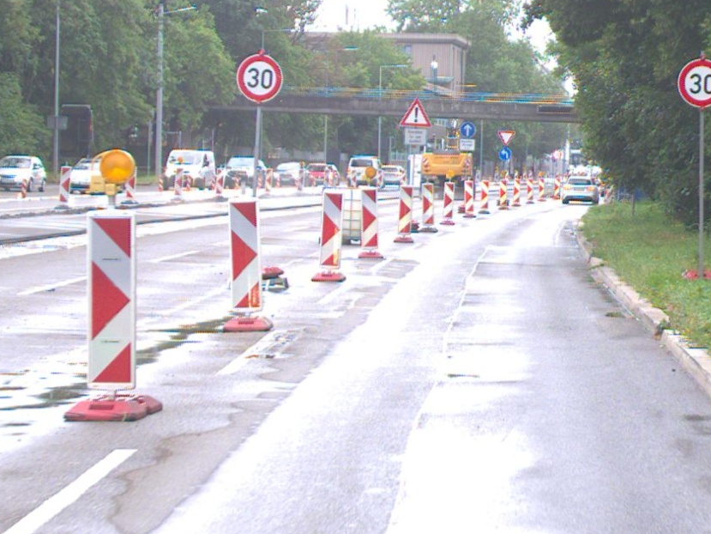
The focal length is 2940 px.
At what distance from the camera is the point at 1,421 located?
59.0 feet

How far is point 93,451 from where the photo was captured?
15780 millimetres

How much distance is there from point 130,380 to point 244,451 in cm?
220

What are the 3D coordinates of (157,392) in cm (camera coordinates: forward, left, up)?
(1811, 121, -76)

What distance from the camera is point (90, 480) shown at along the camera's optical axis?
14.7 meters

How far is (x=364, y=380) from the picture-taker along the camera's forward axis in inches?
832

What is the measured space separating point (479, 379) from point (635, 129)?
51959 mm

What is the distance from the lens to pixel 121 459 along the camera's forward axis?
50.4 feet

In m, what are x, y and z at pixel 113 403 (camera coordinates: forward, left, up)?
(17.92, 1.46, -0.82)

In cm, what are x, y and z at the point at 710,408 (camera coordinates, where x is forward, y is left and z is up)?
(1911, -232, -92)

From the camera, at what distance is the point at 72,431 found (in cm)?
1727

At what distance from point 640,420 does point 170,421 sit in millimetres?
2953

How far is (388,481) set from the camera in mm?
14337

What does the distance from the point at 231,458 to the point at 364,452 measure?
1059mm

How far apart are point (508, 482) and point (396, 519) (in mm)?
1497

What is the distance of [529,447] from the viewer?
16.3 metres

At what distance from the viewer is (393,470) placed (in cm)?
1507
